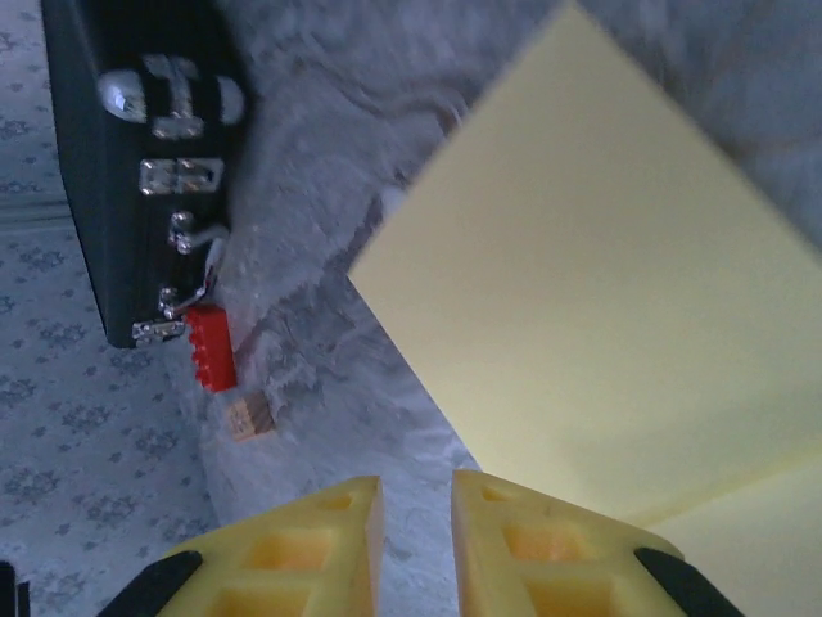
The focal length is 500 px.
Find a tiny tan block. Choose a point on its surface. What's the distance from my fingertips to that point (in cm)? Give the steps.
Where the fingertips would meet: at (418, 499), depth ≈ 9.3 cm
Tiny tan block: at (249, 414), depth ≈ 34.6 cm
Ahead = object depth - fingertip depth = 34.6 - 9.3 = 25.3 cm
Right of the fingertips ≈ -11.4 cm
Down from the fingertips ≈ 3.7 cm
Distance = √(ahead² + right² + down²) = √(25.3² + (-11.4)² + 3.7²) = 28.0 cm
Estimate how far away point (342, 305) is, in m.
0.24
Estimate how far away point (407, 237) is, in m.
0.15
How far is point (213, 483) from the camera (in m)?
0.55
